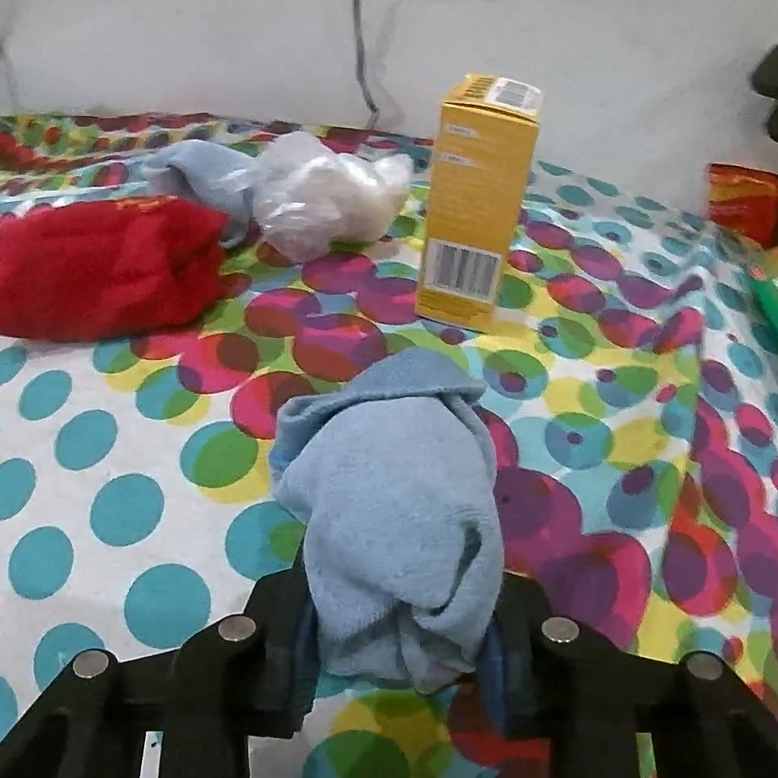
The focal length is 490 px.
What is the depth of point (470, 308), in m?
0.180
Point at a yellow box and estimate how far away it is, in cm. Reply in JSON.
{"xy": [481, 157], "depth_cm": 13.3}
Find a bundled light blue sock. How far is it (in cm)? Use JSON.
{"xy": [384, 465], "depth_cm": 9.5}
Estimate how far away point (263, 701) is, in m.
0.065
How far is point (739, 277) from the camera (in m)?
0.246
